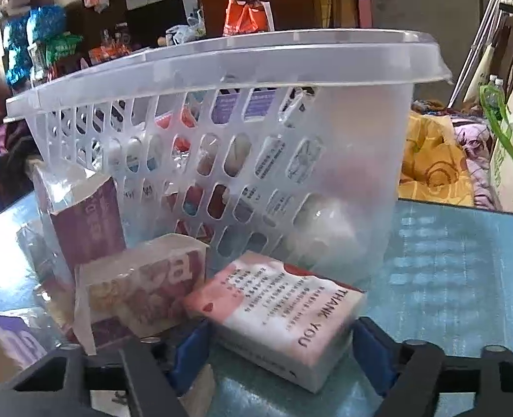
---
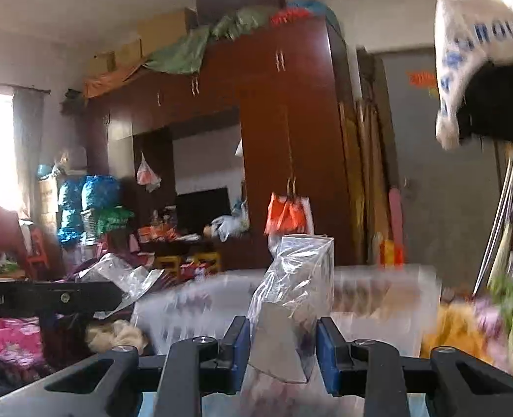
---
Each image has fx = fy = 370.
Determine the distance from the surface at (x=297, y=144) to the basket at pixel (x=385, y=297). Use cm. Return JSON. {"estimate_cm": 229.4}
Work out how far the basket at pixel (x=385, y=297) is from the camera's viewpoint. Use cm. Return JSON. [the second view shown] {"estimate_cm": 38.7}
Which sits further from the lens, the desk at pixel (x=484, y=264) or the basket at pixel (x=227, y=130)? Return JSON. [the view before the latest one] {"estimate": "desk"}
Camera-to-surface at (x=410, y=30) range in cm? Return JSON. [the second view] {"estimate_cm": 262.6}
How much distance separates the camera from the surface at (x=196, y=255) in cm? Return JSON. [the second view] {"estimate_cm": 300.9}
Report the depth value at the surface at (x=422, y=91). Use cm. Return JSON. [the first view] {"estimate_cm": 228.9}
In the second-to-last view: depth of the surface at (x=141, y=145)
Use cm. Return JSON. {"estimate_cm": 18.6}
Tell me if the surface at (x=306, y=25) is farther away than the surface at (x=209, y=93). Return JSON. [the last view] {"estimate": false}
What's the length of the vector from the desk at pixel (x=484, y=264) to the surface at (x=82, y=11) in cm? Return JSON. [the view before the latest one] {"estimate_cm": 345.4}
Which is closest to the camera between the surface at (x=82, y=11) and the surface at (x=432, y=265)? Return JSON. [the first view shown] {"estimate": "surface at (x=432, y=265)"}
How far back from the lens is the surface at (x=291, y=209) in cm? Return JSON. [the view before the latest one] {"estimate_cm": 17.3}
